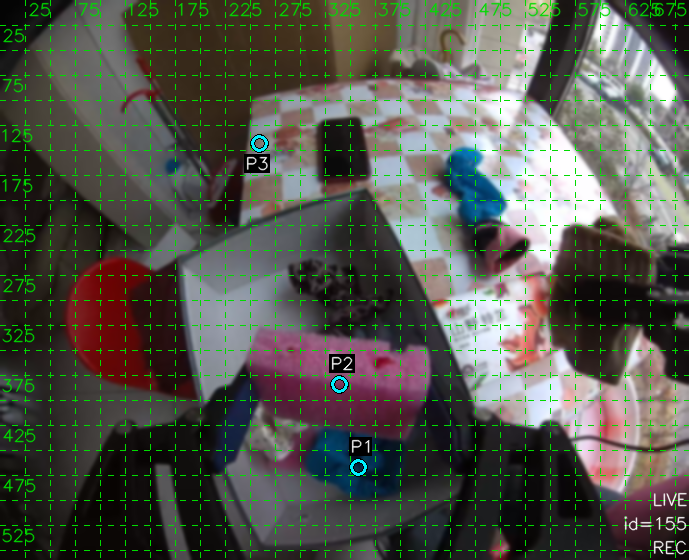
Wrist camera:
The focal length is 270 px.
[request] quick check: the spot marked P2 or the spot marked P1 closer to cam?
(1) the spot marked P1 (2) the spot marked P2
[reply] (2) the spot marked P2
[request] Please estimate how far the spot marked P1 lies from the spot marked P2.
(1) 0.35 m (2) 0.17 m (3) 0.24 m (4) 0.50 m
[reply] (2) 0.17 m
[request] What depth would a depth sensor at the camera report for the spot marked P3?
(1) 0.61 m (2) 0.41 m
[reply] (2) 0.41 m
